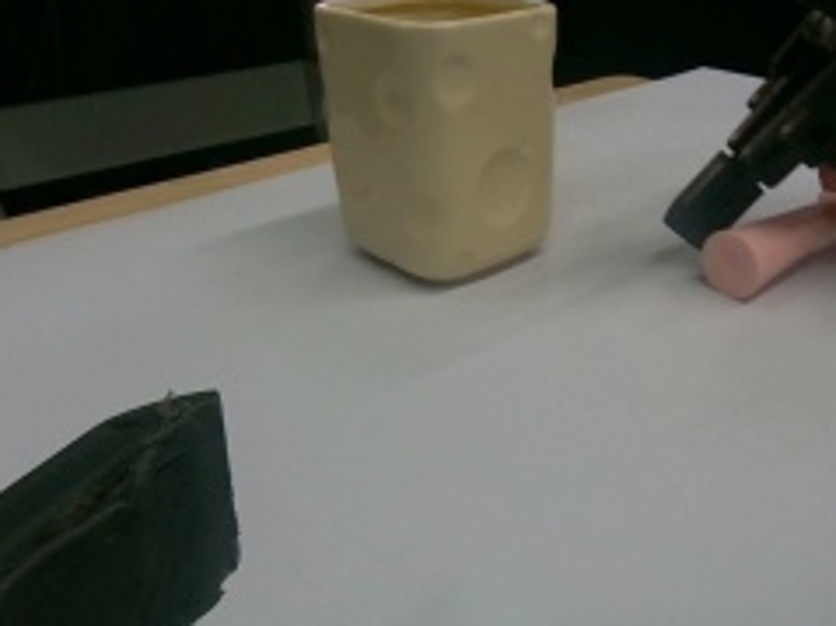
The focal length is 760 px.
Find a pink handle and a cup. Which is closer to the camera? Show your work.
Pink handle: at (753, 250), depth ~ 32.6 cm
Cup: at (435, 54), depth ~ 28.3 cm
Compare the depths: 28.3 < 32.6
Closer: cup
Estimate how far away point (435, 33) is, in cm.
27.9
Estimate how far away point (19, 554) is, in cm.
5.7
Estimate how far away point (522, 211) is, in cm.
34.9
